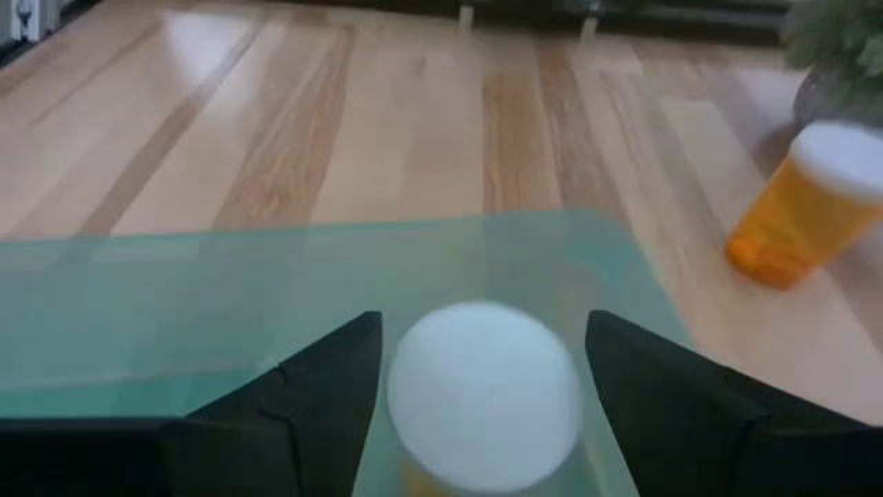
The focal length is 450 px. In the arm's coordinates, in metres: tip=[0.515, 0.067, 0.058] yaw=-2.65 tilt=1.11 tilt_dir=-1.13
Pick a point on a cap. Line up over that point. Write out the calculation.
Cap: pixel (480, 376)
Going straight down, the gripper lands at: (487, 327)
Offset right in the picture ≈ -0.004 m
Offset up in the picture ≈ -0.015 m
Picture right, in the arm's axes = (cos(yaw), sin(yaw)) = (cos(-2.65), sin(-2.65)) = (-0.882, -0.472)
Picture up, in the arm's axes = (-sin(yaw), cos(yaw)) = (0.472, -0.882)
Move = offset right × picture right + offset up × picture up = -0.004 × (-0.882, -0.472) + (-0.015) × (0.472, -0.882) = (-0.004, 0.015) m
Target = tip + move = (0.515, 0.067) + (-0.004, 0.015) = (0.511, 0.082) m
Length of the move = √((-0.004)² + 0.015²) = 0.016 m
Lined up before moving (within 0.02 m)? 0.016 < 0.02, so yes
